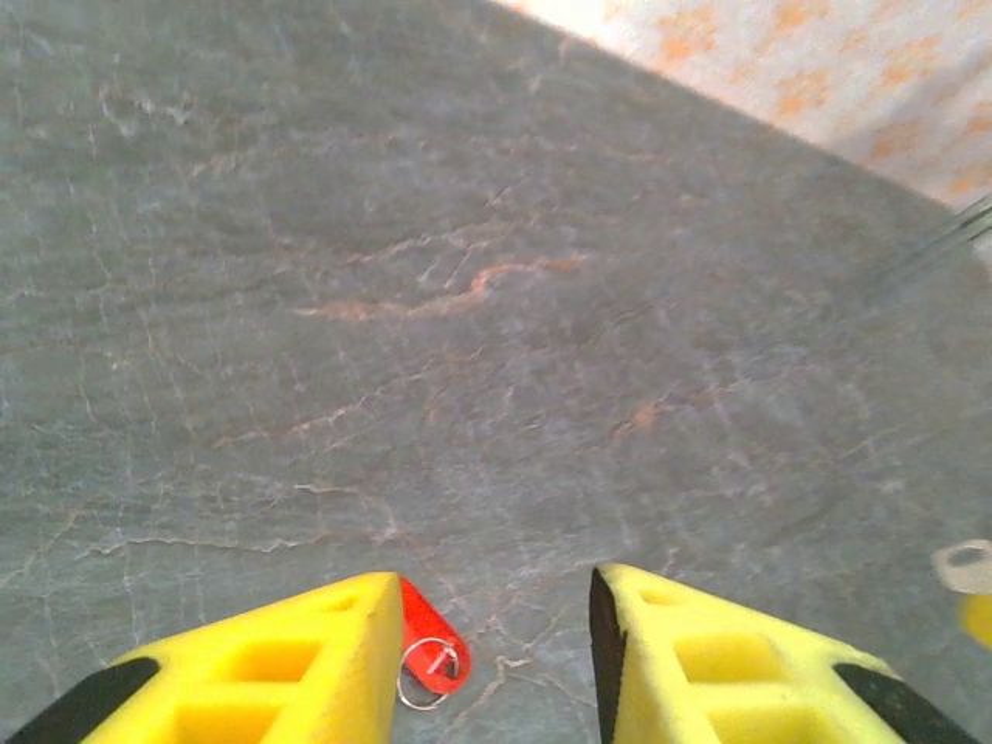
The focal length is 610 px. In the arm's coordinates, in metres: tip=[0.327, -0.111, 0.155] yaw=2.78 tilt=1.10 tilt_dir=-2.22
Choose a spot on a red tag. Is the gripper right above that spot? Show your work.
Red tag: pixel (437, 633)
Going straight down, the gripper lands at: (297, 684)
Error right in the picture ≈ 0.046 m
Error up in the picture ≈ 0.020 m
Picture right, in the arm's axes = (cos(yaw), sin(yaw)) = (cos(2.78), sin(2.78)) = (-0.935, 0.354)
Picture up, in the arm's axes = (-sin(yaw), cos(yaw)) = (-0.354, -0.935)
Move = error right × picture right + error up × picture up = 0.046 × (-0.935, 0.354) + 0.020 × (-0.354, -0.935) = (-0.050, -0.002) m
Goal = tip + move = (0.327, -0.111) + (-0.050, -0.002) = (0.277, -0.113) m
Length of the move = √((-0.050)² + (-0.002)²) = 0.050 m
Lined up (within 0.02 m)? 0.050 ≥ 0.02, so no
